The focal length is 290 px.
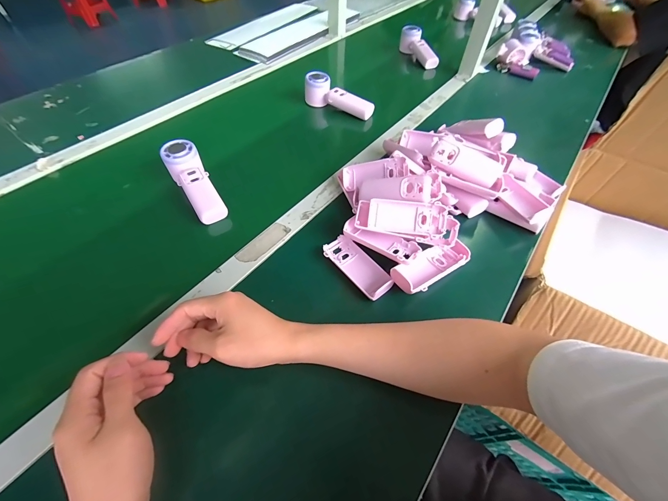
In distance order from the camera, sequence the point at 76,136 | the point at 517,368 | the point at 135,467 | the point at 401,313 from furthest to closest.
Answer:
the point at 76,136 → the point at 401,313 → the point at 517,368 → the point at 135,467

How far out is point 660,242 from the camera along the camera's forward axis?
0.619 m

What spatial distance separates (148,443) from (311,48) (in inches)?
38.56

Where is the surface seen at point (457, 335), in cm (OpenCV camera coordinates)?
(12.3, 8.5, 29.2)

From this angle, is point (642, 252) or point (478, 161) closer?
point (478, 161)

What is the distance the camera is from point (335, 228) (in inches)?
17.25

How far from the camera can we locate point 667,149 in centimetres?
55.2

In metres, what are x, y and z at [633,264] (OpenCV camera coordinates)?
(0.633, 0.030, 0.619)

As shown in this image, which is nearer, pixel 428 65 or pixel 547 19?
pixel 428 65

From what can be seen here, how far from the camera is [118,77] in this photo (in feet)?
2.382

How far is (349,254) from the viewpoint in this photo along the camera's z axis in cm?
42.3

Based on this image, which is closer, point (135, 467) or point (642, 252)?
point (135, 467)

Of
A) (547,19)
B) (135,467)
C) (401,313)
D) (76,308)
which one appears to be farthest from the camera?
(547,19)

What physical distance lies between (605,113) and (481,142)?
3.071ft

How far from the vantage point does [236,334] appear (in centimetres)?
28.0

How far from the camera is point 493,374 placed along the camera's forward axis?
10.69 inches

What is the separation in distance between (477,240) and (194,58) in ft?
2.914

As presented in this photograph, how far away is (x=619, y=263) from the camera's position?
62.6 centimetres

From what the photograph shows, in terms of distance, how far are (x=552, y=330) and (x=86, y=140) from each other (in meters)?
0.861

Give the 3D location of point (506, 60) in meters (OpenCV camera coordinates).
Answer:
(0.461, -0.509, 0.785)

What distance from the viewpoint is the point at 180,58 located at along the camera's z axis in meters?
0.813

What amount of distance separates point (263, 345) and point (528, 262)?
0.382 meters

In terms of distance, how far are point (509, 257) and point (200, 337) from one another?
0.432 m
